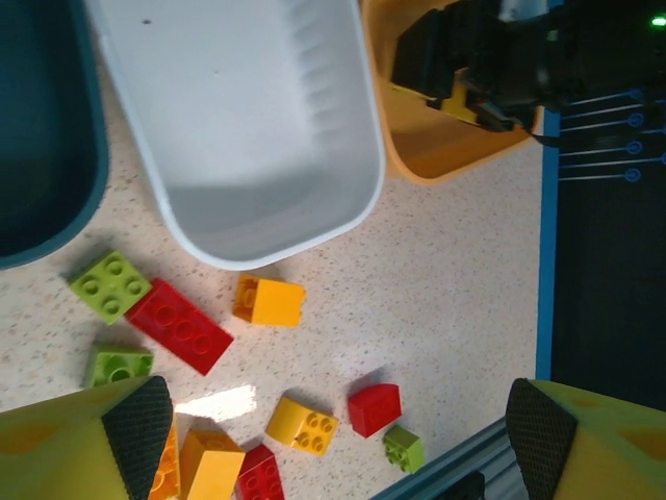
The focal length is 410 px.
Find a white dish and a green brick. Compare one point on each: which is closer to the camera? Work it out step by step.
White dish: at (248, 96), depth ~ 29.3 cm
Green brick: at (111, 285), depth ~ 23.3 cm
Depths: 23.3 < 29.3
Closer: green brick
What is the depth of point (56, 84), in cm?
21.5
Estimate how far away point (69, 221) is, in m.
0.183
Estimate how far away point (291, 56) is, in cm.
30.9
